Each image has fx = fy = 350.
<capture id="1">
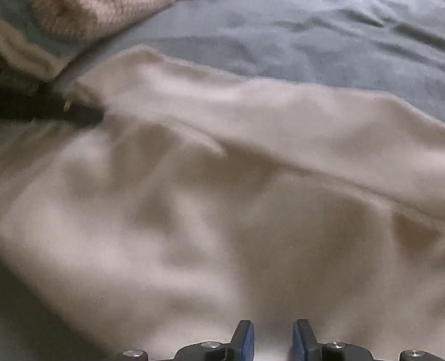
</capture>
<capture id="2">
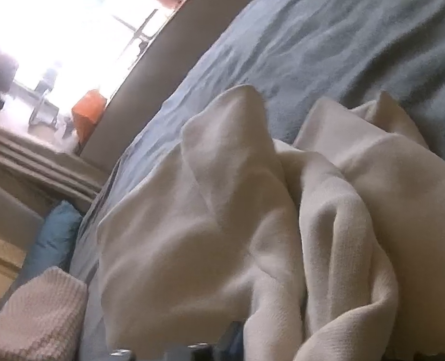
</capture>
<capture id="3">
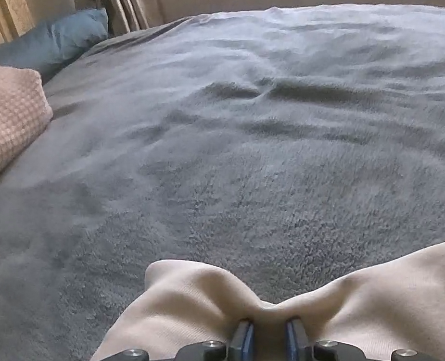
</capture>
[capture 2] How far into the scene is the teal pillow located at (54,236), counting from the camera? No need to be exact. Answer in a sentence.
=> Relative to the camera, the teal pillow located at (54,236) sits at a depth of 1218 millimeters.
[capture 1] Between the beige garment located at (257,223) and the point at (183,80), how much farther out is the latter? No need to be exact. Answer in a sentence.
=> Depth-wise, the point at (183,80) exceeds the beige garment located at (257,223) by 124 millimeters.
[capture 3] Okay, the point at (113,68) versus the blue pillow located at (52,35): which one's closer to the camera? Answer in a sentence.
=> Measured from the camera, the closer of the point at (113,68) and the blue pillow located at (52,35) is the point at (113,68).
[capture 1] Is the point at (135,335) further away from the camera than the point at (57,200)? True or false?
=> False.
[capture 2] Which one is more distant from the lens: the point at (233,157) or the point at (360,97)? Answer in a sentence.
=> Of the pair the point at (233,157) and the point at (360,97), the one farther out is the point at (360,97).
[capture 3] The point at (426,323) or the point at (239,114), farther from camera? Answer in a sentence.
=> Comparing the point at (239,114) and the point at (426,323), the more distant object is the point at (239,114).
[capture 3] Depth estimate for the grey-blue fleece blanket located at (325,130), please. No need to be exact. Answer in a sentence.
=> The scene depth at the grey-blue fleece blanket located at (325,130) is 303 millimeters.
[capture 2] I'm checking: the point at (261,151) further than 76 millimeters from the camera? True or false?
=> True.
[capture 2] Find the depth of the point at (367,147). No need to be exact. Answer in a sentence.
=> The z-distance from the camera to the point at (367,147) is 185 millimeters.
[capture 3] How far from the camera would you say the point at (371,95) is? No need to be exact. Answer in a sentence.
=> The z-distance from the camera to the point at (371,95) is 337 millimeters.
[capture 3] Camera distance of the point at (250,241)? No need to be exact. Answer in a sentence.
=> The distance between the lens and the point at (250,241) is 224 millimeters.
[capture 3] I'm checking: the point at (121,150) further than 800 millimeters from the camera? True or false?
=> False.
